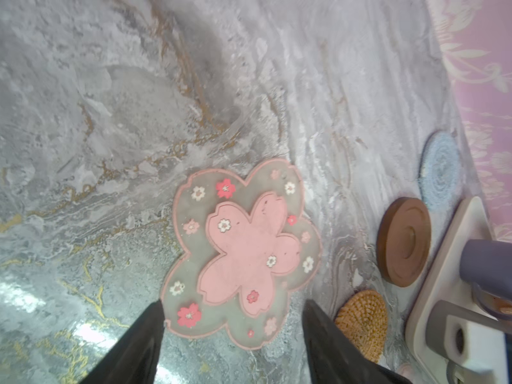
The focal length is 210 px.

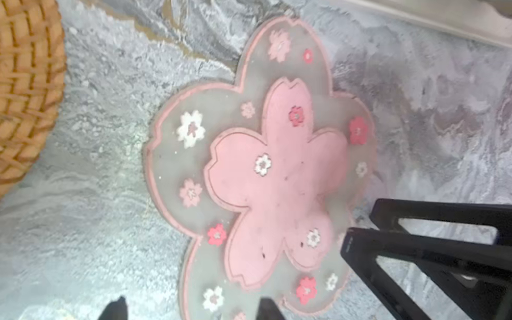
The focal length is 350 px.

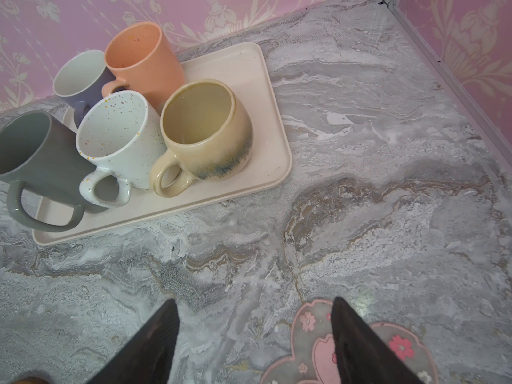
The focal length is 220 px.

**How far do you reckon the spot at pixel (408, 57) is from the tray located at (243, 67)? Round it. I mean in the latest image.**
Around 25 cm.

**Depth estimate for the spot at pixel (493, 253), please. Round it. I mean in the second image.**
Around 15 cm.

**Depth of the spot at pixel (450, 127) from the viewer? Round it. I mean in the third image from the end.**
Around 37 cm.

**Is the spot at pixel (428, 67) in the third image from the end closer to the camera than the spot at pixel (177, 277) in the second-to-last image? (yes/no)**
No.

